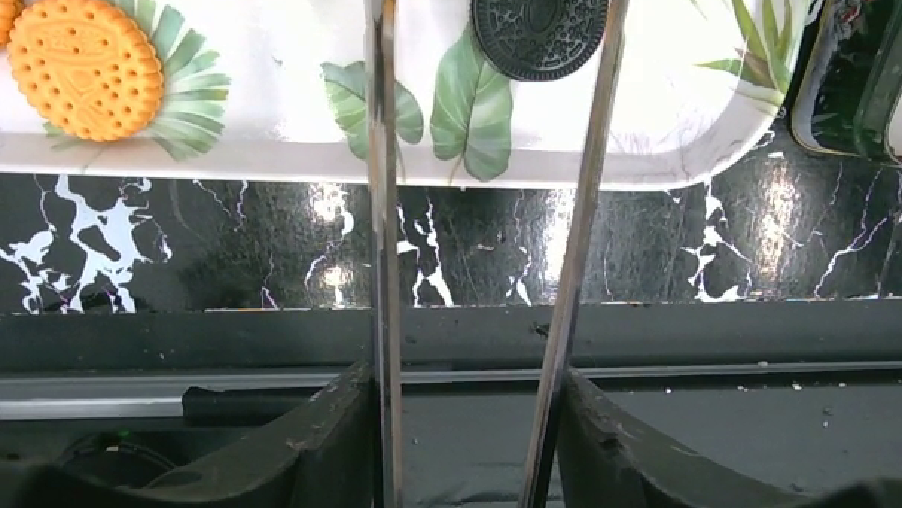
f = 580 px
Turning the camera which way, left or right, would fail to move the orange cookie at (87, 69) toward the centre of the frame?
Right

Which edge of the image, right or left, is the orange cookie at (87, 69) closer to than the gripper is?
Left

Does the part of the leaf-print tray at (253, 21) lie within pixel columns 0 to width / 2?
Yes

